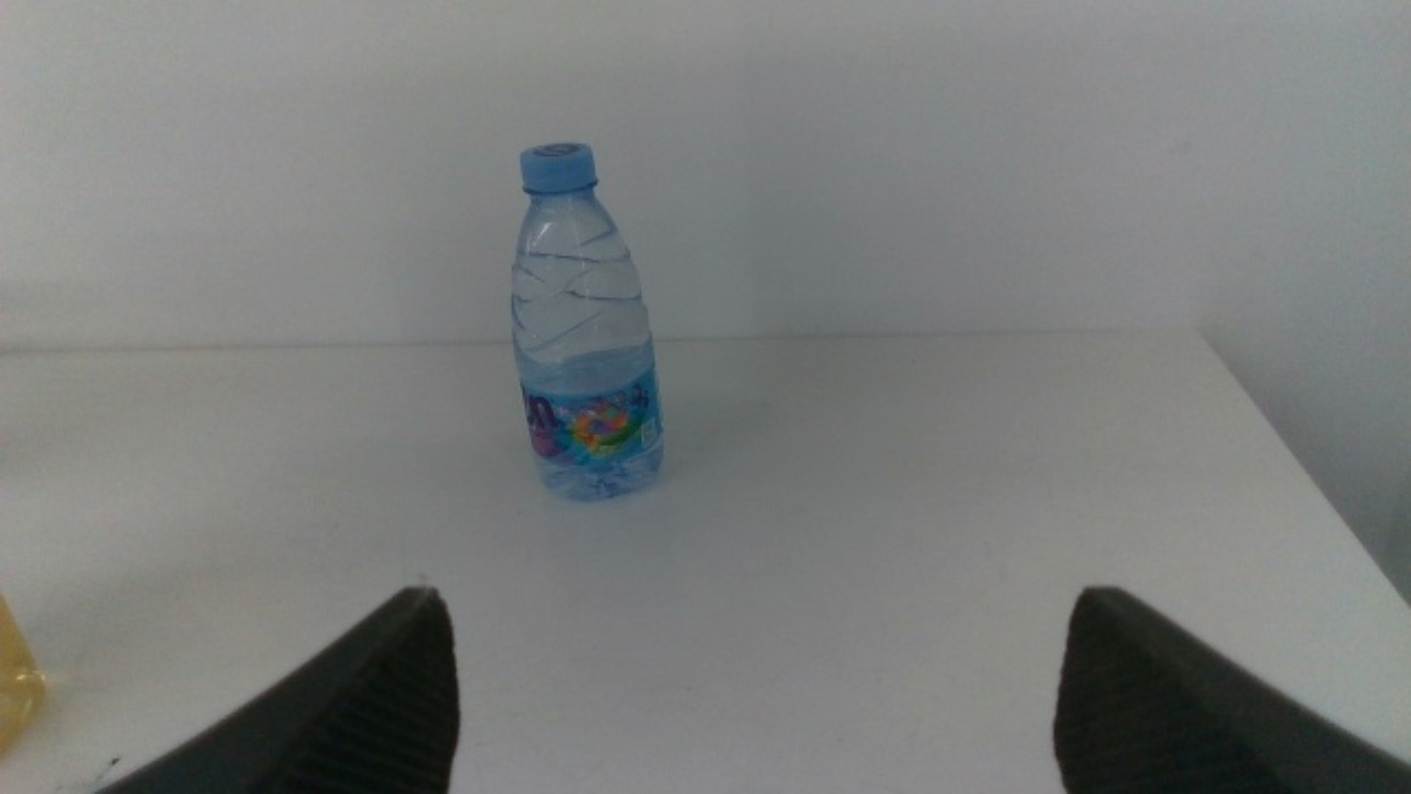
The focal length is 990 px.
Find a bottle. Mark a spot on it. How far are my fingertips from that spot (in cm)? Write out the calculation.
Where the fingertips would meet: pixel (752, 671), depth: about 11.9 cm
Bottle: pixel (585, 356), depth: about 45.1 cm
Ahead = object depth - fingertip depth = 45.1 - 11.9 = 33.2 cm
Right of the fingertips: about -5.5 cm
Down from the fingertips: about -5.3 cm
Total distance = sqrt(ahead^2 + right^2 + down^2) = sqrt(33.2^2 + (-5.5)^2 + (-5.3)^2) = 34.1 cm
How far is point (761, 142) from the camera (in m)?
0.60
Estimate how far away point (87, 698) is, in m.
0.38
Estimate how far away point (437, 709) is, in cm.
11.1
